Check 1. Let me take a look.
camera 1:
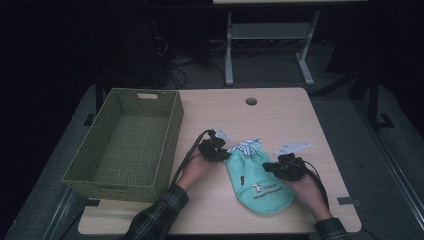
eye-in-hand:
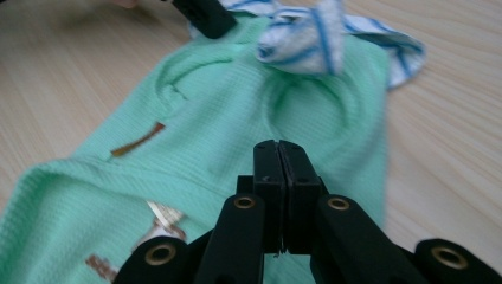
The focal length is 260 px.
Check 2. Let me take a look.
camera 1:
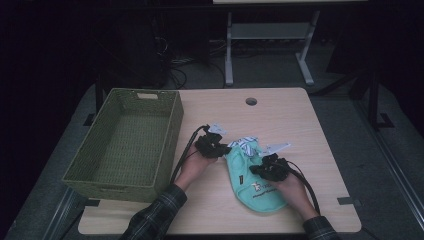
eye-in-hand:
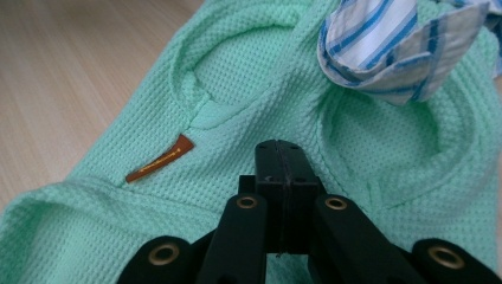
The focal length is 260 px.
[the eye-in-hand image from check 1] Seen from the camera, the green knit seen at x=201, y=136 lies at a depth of 113 mm.
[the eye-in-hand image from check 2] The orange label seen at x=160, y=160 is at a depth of 124 mm.
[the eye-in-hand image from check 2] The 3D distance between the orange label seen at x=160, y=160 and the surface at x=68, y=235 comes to 52 mm.
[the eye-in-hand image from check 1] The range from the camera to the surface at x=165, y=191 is 103 mm.
